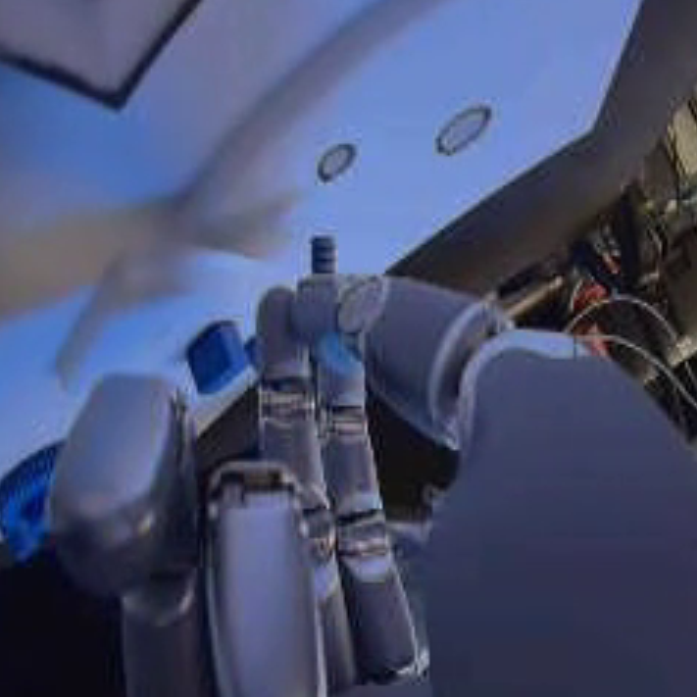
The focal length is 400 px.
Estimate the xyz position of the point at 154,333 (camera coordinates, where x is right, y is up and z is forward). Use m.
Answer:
(-0.073, 0.007, 0.143)

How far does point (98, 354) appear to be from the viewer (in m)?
0.130

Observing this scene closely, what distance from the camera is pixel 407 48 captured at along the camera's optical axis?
90 millimetres

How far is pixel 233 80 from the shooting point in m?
0.082

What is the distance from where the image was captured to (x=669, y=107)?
22.5 cm

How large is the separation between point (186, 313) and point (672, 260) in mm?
1548

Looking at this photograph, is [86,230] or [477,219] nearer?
[86,230]

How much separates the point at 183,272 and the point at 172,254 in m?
0.010

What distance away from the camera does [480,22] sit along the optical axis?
0.302 feet

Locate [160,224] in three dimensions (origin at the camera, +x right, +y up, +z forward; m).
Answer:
(-0.052, 0.028, 0.104)

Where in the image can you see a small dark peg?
(316, 260)

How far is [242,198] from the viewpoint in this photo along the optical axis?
0.366 feet

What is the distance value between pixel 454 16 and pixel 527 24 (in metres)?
0.033

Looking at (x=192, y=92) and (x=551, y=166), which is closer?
(x=192, y=92)

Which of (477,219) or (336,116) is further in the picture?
(477,219)

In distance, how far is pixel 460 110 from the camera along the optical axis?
0.417ft

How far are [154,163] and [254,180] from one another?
0.093 ft

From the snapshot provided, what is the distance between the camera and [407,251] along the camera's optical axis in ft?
0.803
